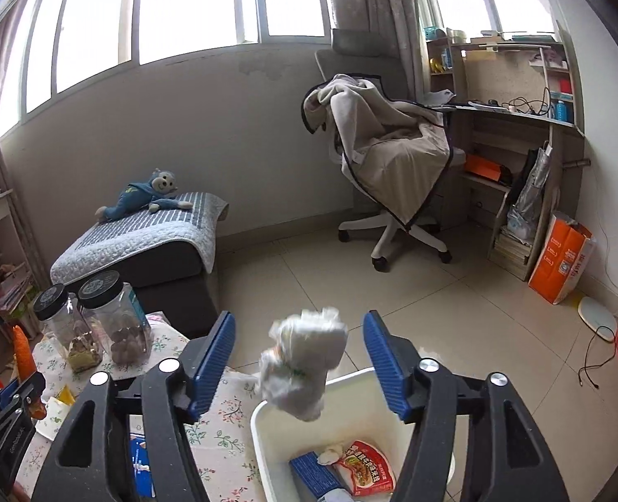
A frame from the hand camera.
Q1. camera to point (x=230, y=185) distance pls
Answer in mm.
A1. 1179 mm

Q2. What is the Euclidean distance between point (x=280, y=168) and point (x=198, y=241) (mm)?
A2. 744 mm

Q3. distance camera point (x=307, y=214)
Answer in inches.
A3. 55.4 in

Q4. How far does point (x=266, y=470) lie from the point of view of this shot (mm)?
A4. 217 mm

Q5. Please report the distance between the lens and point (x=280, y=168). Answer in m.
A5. 1.242 m

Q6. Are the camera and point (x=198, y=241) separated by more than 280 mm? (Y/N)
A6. Y

